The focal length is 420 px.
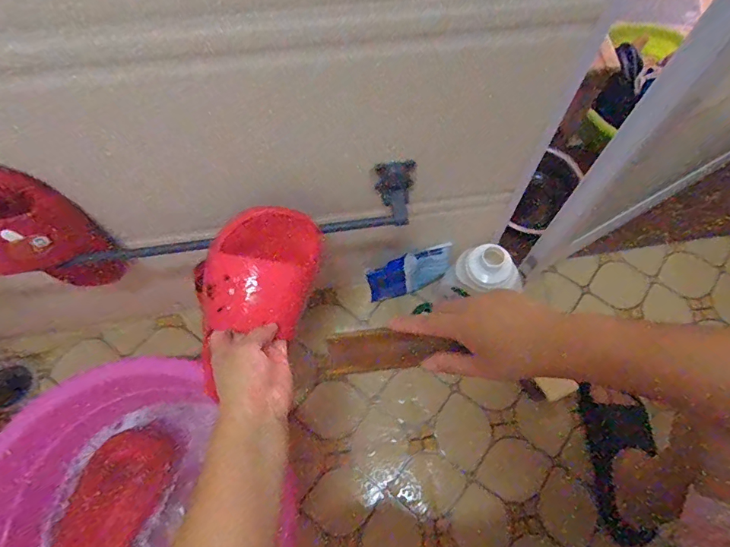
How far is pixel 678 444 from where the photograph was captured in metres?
0.605

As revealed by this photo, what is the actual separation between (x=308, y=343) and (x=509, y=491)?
42.3 centimetres

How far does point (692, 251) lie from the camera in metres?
0.733

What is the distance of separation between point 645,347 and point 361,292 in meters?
0.555

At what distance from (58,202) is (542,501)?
78.3 centimetres

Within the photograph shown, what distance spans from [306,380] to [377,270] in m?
0.228

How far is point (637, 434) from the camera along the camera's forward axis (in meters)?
0.640

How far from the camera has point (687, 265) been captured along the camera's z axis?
0.727 metres

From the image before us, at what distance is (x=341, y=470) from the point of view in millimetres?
704

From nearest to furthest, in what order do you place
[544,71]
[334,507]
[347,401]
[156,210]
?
[544,71]
[156,210]
[334,507]
[347,401]

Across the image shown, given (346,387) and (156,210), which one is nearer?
(156,210)

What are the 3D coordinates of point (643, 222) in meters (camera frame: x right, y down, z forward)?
(0.517, -0.094, 0.733)

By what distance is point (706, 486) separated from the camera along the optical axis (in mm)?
573

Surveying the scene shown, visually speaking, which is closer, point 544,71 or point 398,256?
point 544,71

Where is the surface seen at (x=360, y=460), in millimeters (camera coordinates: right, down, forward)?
(-4, 315, 716)

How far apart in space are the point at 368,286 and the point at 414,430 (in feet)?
0.877

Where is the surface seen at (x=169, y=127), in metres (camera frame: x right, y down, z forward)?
(-0.232, -0.176, 0.538)

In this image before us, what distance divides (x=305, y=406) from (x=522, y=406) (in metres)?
0.376

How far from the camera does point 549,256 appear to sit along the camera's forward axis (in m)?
0.790

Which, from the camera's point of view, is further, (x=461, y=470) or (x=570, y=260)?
(x=570, y=260)

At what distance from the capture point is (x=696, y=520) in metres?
0.576

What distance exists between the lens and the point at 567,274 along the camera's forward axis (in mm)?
791

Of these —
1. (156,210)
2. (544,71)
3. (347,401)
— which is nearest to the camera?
(544,71)
